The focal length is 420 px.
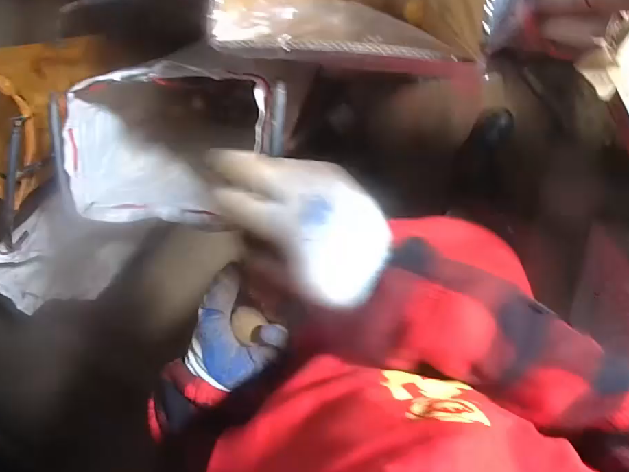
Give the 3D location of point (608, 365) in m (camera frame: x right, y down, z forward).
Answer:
(0.560, 0.243, 0.637)

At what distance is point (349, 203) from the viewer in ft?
1.00

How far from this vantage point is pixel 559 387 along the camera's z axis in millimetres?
231

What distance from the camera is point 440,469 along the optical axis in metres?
0.15

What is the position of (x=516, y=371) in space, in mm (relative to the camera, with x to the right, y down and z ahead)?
(140, 94, 260)

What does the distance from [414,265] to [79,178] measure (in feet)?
1.54

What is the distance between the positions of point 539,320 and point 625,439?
0.11m

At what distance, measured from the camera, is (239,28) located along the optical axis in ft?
1.19

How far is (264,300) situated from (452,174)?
0.84 meters

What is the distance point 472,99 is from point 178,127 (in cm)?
72.7

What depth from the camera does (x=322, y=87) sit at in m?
1.08

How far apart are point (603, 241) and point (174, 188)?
812 mm

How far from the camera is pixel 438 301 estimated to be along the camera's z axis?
0.870 ft

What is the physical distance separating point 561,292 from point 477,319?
924 mm

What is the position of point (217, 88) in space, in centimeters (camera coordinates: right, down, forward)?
(-20.1, -30.1, 81.4)

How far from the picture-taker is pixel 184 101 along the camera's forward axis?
76.2 centimetres

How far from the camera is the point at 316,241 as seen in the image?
281 millimetres

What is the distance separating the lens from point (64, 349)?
1.42 metres
